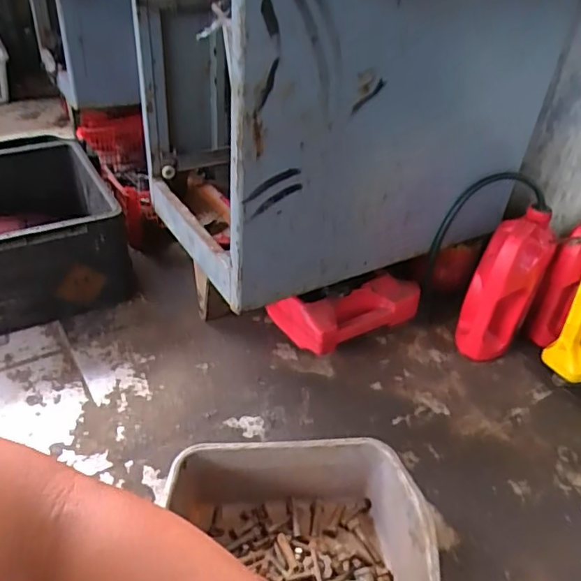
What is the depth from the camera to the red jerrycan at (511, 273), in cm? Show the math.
Edges: (539, 209), (471, 359)
Physical size across the view: about 32.2 cm
Size in the image = sqrt((539 - 471)^2 + (359 - 209)^2) = 165 px
Focal length: about 560 px
Depth = focal length * physical size / size in the image = 560 * 32.2 / 165 = 109.3 cm
